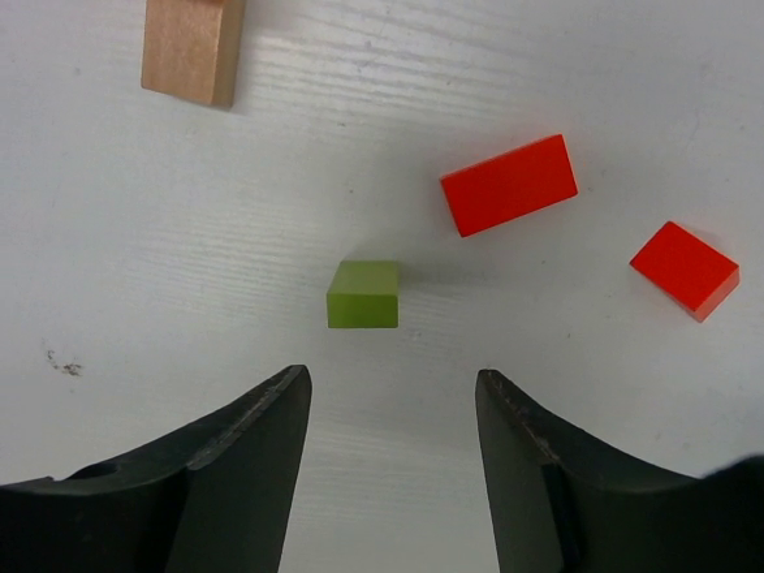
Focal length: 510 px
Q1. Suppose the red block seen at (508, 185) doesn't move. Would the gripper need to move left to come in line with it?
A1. No

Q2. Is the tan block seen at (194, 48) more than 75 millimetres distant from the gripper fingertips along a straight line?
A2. Yes

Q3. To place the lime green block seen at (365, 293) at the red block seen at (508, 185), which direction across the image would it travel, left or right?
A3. right

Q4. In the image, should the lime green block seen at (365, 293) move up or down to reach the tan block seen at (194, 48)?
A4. up

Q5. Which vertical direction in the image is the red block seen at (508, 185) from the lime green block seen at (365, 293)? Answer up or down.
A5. up

